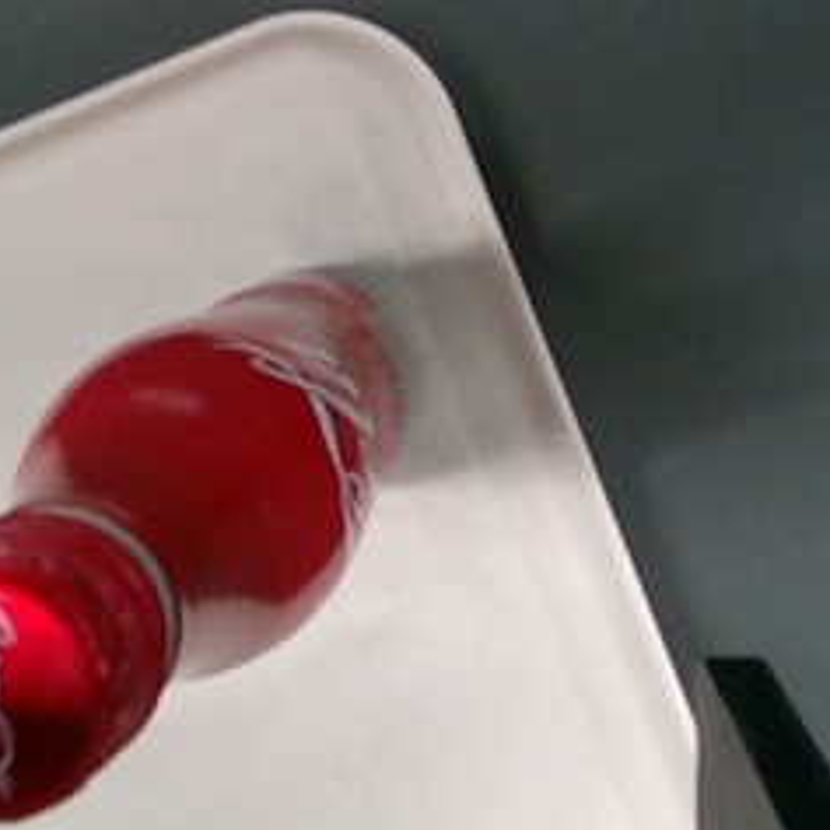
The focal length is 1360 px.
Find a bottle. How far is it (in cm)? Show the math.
Position in the image: (194, 481)
Edges: (46, 416), (230, 668)
Apparent size = sqrt((230 - 46)^2 + (668 - 416)^2) = 312 px
True size ≈ 4.1 cm
Depth = focal length * true size / apparent size = 1360 * 4.1 / 312 = 17.9 cm
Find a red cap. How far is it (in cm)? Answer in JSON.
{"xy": [22, 656], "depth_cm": 12.7}
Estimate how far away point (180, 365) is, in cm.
19.0
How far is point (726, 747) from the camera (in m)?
0.124
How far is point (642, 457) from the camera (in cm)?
30.3
